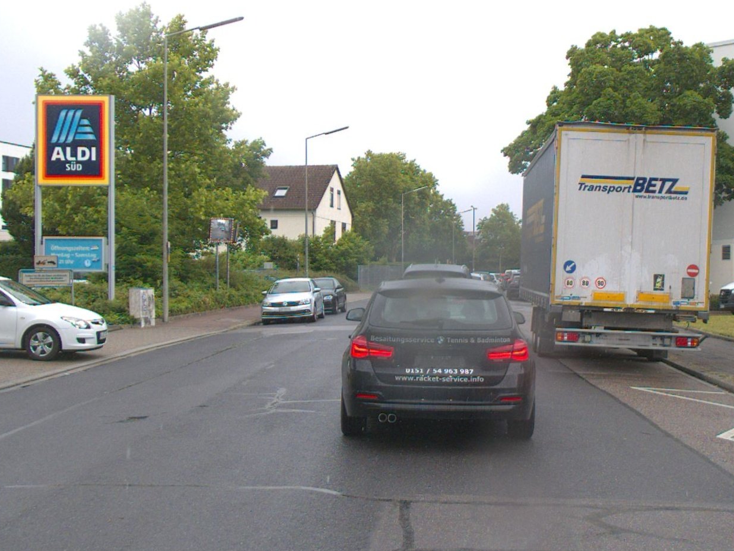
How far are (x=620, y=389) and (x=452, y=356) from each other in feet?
18.7

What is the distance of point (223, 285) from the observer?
38980mm

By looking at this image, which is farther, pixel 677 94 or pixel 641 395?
pixel 677 94

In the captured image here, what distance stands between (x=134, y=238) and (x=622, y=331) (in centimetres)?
2064

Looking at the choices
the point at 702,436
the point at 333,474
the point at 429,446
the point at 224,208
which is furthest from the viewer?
the point at 224,208

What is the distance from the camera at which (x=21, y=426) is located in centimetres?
1034

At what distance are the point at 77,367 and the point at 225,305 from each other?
66.8 ft

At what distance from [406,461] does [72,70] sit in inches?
1335

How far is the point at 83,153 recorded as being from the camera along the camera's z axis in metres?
28.0

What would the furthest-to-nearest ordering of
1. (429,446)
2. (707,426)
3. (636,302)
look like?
(636,302) > (707,426) > (429,446)

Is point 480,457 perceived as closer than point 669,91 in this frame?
Yes

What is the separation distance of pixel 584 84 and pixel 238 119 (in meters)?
16.5

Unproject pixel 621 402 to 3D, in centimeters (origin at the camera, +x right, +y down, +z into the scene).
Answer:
(314, 150, 1166)

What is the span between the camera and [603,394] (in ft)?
40.2

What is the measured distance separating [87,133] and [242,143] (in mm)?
12835

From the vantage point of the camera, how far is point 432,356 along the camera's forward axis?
26.3 feet

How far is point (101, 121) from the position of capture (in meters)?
27.9

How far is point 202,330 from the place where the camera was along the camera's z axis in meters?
27.7

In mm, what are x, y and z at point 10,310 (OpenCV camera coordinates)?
(-6488, 599, 17929)

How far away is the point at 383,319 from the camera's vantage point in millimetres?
8130

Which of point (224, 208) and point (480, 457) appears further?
point (224, 208)

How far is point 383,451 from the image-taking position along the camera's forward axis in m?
8.17

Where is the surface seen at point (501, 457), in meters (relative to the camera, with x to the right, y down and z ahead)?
(1.11, 1.44, 7.89)
